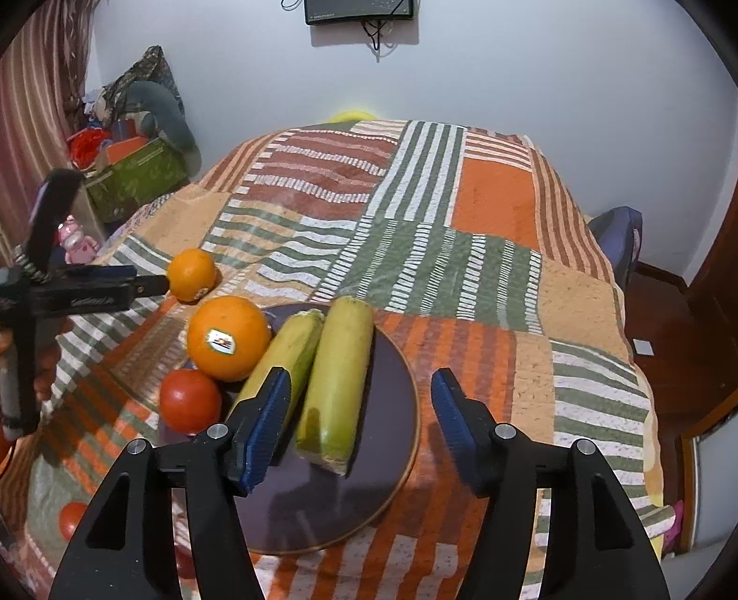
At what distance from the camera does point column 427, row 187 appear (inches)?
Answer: 14.5in, roughly.
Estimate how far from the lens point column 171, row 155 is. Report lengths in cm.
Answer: I'd estimate 112.5cm.
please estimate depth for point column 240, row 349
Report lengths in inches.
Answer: Point column 240, row 349 sits about 7.1in away.
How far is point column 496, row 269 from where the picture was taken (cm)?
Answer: I'd estimate 29.0cm.
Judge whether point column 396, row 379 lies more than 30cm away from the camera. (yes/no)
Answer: no
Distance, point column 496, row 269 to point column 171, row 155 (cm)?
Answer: Looks like 161.1cm.
